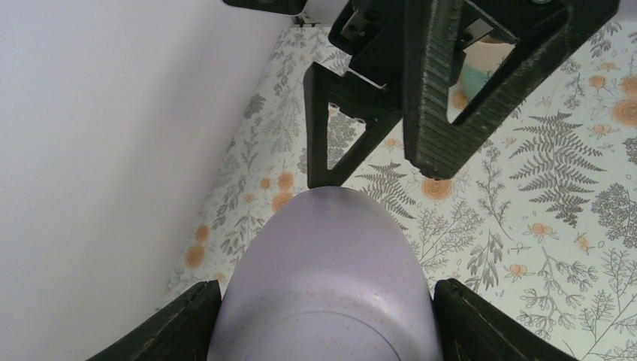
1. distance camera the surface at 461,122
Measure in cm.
Looks like 9.4 cm.
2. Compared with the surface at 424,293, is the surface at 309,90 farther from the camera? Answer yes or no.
Yes.
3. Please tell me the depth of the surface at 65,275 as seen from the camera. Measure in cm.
Close to 40.9 cm.
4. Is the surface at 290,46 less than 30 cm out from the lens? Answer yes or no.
No.
